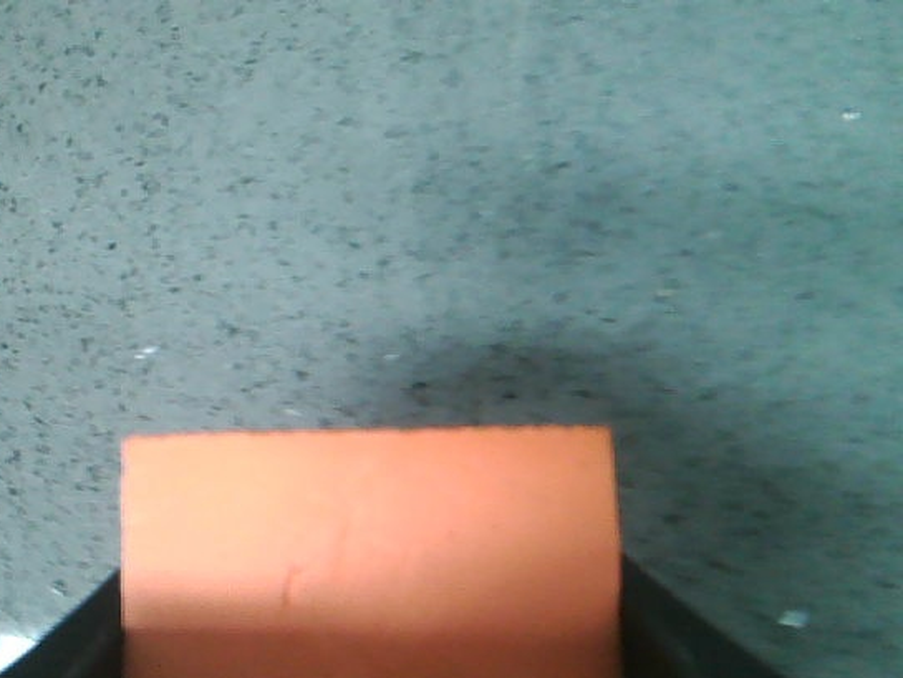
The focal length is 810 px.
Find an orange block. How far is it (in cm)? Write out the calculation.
Pixel: (366, 612)
Edges: (123, 611), (617, 611)
Span in pixels = 617 - 123 = 494 px
True span ≈ 5.6 cm
Depth = focal length · true span / span in pixels = 810 · 5.6 / 494 = 9.2 cm
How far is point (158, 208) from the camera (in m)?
0.232
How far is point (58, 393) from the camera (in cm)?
22.6
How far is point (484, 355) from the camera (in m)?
0.218
